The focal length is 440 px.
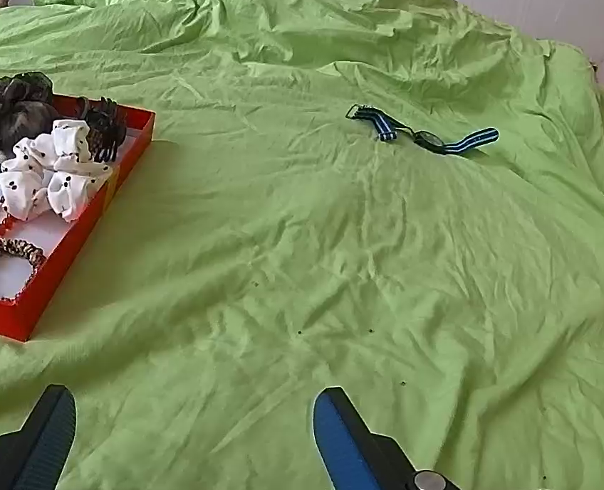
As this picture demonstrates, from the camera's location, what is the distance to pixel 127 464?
0.538 ft

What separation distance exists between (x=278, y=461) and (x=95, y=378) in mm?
99

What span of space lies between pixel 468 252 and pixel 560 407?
0.167 meters

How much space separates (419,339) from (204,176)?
0.217 m

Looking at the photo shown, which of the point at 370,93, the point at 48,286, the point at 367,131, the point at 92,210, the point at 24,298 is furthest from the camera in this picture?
the point at 370,93

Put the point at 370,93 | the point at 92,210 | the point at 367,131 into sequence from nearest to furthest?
the point at 92,210
the point at 367,131
the point at 370,93

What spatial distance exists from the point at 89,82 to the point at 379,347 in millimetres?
440

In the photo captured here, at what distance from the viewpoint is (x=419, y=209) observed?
1.384 feet

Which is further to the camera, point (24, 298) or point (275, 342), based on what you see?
point (275, 342)

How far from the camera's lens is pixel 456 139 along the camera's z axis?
59.3cm

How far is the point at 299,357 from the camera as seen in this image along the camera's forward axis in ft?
0.789

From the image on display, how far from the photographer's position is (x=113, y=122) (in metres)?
0.331

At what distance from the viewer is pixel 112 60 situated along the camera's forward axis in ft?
1.739

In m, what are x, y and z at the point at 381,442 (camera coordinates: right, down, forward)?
(0.020, 0.043, 0.090)

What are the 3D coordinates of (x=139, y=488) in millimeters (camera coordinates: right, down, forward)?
(-65, 106, 158)

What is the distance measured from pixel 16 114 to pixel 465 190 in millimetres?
472

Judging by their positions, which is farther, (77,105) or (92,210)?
(77,105)

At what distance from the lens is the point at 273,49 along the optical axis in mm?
627

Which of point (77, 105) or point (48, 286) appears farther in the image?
point (77, 105)

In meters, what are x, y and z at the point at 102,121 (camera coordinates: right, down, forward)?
(-0.160, -0.106, 0.326)

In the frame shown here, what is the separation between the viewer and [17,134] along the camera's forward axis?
30.2 cm

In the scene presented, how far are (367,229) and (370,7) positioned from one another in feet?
1.432

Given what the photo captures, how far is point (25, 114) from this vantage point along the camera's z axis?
0.312m
